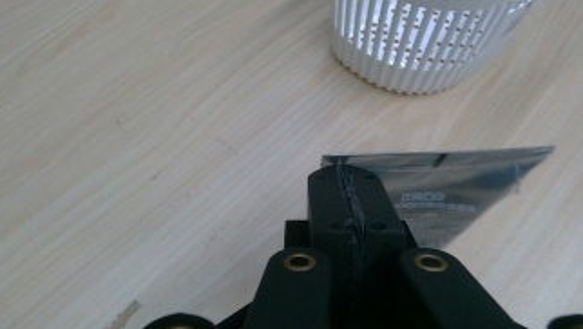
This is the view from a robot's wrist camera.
Input: Range to the basket at 437,17?
Options: 39.1 centimetres | 21.9 centimetres
Output: 21.9 centimetres
Input: What's the depth to the point at 15,82?
Options: 13.8 centimetres | 29.5 centimetres | 43.0 centimetres | 20.2 centimetres
Output: 29.5 centimetres
Input: Not the pixel distance, the real one: how far is the point at 297,263 from the point at 205,73?
Options: 7.4 centimetres | 11.1 centimetres | 24.7 centimetres | 16.5 centimetres
Output: 24.7 centimetres
Input: Where along the depth axis is the point at 504,84, counting from the camera?
Options: 29.0 centimetres | 61.8 centimetres
Output: 29.0 centimetres
Input: distance from camera to the point at 84,94?
Options: 50.5 centimetres | 9.4 centimetres | 16.5 centimetres | 28.9 centimetres
Output: 28.9 centimetres
